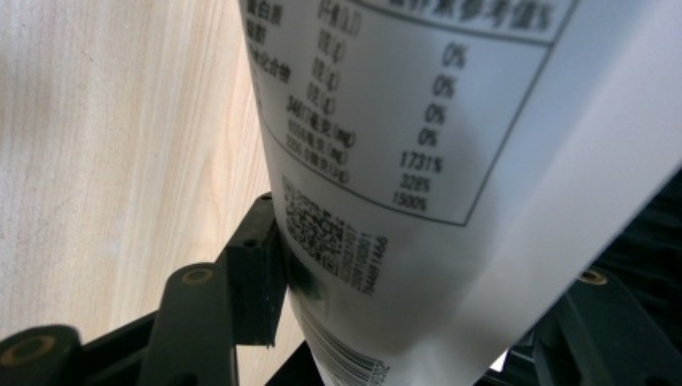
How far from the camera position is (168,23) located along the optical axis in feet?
0.541

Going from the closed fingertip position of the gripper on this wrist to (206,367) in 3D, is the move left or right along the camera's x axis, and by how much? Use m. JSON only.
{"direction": "left", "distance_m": 0.028}

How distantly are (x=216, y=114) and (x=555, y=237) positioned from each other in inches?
7.95

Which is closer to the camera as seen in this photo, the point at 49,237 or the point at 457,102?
the point at 457,102

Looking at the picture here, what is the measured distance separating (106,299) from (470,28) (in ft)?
0.684

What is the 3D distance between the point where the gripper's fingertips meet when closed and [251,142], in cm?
16.7

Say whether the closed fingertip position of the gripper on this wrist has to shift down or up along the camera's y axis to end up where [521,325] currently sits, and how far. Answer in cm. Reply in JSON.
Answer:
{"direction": "down", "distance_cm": 1.9}

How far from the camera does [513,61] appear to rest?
0.038m

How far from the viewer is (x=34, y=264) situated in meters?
0.142

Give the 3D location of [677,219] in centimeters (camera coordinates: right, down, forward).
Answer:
(216.8, 17.3, 223.4)

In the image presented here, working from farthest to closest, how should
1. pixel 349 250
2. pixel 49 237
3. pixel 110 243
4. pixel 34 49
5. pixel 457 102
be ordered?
pixel 110 243 → pixel 49 237 → pixel 34 49 → pixel 349 250 → pixel 457 102

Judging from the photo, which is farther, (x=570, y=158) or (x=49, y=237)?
(x=49, y=237)

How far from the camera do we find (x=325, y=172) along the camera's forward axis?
0.055 meters

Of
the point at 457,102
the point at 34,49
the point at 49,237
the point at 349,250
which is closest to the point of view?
the point at 457,102

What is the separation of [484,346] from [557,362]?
0.013 m

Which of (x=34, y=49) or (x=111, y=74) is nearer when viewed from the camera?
(x=34, y=49)

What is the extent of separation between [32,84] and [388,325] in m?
0.145

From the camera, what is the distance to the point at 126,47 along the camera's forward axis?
150mm

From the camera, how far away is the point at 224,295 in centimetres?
6.4

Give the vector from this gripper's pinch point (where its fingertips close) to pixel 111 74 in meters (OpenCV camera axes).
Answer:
(-0.106, -0.057, 0.035)

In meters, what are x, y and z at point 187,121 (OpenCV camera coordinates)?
(-0.085, -0.040, 0.194)

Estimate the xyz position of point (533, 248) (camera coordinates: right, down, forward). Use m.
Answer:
(0.030, 0.009, 0.054)

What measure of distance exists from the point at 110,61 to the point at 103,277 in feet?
0.340

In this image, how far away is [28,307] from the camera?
14.4cm

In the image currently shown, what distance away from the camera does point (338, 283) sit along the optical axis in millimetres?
70

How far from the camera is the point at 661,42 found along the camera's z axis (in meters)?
0.035

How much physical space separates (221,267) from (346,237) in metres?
0.030
